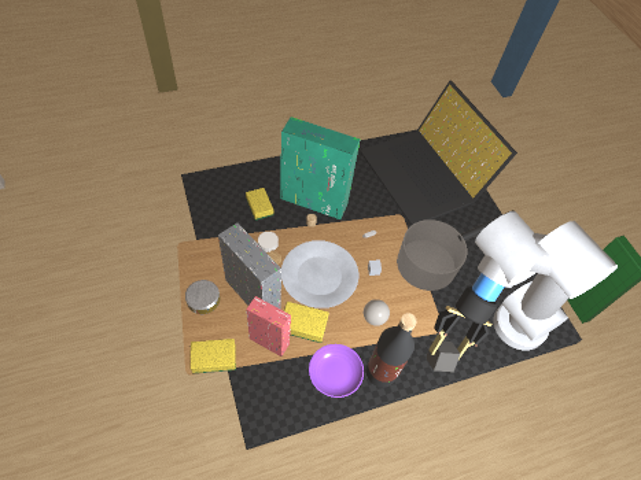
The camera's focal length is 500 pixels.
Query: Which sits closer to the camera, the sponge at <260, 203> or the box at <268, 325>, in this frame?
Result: The box.
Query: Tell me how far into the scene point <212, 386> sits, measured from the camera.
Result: 6.5 ft.
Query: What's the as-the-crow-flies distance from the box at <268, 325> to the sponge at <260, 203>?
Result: 1.5 ft.
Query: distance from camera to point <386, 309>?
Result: 4.1 ft.
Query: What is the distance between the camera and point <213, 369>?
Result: 3.8 ft.
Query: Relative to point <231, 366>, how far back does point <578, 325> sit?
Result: 3.6 ft.
